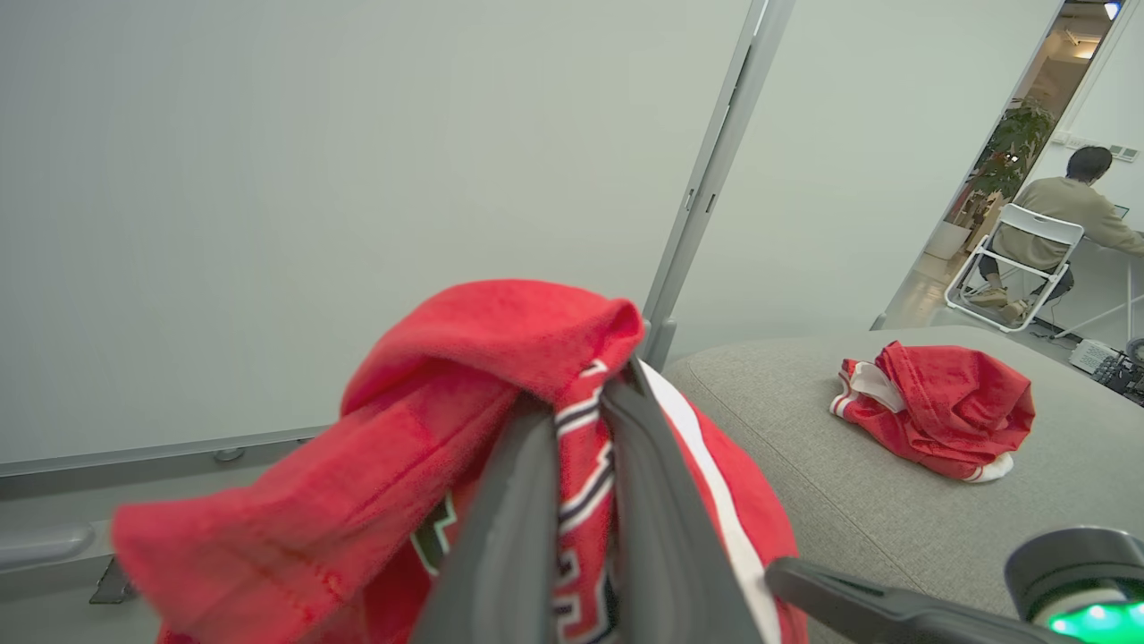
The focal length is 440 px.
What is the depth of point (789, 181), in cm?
84.7
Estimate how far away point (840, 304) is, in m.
1.21
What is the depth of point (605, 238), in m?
0.71
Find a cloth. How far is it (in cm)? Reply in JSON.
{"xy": [939, 401], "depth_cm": 39.1}
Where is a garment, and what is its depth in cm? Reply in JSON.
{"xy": [1058, 198], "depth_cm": 215.0}
